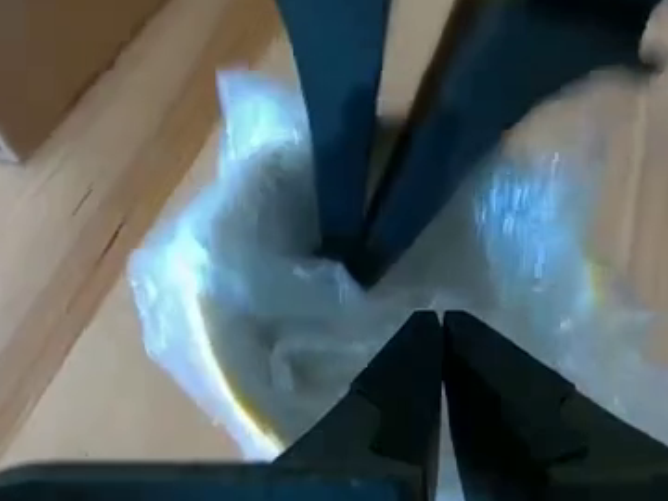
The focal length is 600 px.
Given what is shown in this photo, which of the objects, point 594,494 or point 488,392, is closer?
point 594,494

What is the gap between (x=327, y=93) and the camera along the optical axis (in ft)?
0.389

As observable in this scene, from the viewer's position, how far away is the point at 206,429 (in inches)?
8.54

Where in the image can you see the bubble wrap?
(401, 294)

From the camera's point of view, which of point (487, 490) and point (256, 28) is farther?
point (256, 28)

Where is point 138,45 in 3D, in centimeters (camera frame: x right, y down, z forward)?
(-9.5, -10.0, 29.8)

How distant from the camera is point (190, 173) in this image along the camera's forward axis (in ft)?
0.874

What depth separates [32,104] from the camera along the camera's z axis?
0.251 m

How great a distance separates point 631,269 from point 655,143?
83 mm

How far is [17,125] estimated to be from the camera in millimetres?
248

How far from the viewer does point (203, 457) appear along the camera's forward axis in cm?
21.3

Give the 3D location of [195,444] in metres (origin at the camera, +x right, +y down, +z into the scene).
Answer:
(-0.047, 0.067, 0.214)

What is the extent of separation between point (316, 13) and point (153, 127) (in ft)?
0.605

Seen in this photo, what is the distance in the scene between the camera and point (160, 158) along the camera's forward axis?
0.882ft

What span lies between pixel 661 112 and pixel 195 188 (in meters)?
0.249

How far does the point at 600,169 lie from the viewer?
0.289m

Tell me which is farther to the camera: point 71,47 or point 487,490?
point 71,47

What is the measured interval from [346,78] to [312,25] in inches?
0.46
